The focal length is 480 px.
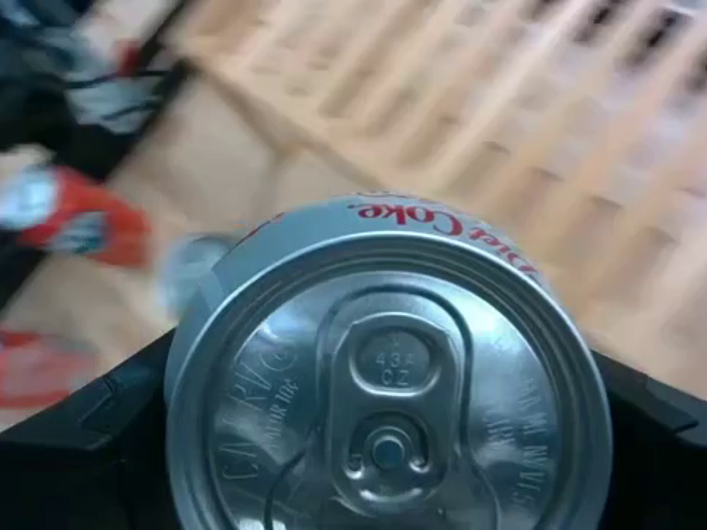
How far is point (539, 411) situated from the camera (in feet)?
0.241

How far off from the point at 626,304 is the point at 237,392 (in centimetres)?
35.9

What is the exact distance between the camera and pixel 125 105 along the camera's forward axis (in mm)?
475

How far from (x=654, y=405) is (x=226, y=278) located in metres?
0.065

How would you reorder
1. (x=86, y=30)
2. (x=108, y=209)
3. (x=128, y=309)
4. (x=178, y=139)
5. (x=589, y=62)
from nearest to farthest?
(x=589, y=62), (x=108, y=209), (x=128, y=309), (x=178, y=139), (x=86, y=30)

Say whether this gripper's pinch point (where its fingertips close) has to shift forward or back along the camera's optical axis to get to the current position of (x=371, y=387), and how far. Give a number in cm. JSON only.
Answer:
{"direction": "back", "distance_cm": 3.9}

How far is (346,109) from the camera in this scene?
10.13 inches

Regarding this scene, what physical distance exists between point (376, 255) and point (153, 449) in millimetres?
44

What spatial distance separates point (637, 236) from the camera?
1.198 feet

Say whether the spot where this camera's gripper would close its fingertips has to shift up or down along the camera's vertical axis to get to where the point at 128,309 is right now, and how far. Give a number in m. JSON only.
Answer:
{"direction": "down", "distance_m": 0.026}

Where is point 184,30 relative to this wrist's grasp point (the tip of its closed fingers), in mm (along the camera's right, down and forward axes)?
(-112, -168, 187)

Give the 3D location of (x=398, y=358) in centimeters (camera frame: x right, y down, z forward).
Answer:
(0.6, 1.4, 7.1)

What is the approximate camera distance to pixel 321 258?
2.77 inches

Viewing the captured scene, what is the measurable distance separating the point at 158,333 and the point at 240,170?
6.87 inches

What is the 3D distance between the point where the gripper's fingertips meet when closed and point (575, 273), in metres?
0.306

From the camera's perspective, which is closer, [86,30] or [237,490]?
[237,490]

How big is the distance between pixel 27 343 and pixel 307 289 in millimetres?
417

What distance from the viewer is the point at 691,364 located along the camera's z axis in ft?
1.118

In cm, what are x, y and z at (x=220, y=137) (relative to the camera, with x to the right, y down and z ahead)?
(-13.5, -12.8, 47.4)

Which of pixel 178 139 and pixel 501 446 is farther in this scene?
pixel 178 139

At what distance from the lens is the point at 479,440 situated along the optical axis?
2.87 inches

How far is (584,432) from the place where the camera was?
73 mm

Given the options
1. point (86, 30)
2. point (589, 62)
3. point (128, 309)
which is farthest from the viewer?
point (86, 30)

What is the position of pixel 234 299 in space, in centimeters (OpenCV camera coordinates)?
(-1.8, 0.5, 7.0)

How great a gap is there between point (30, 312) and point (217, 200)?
0.236 metres

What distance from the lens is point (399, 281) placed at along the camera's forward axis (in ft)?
0.237

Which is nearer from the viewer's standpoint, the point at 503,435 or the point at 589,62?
the point at 503,435
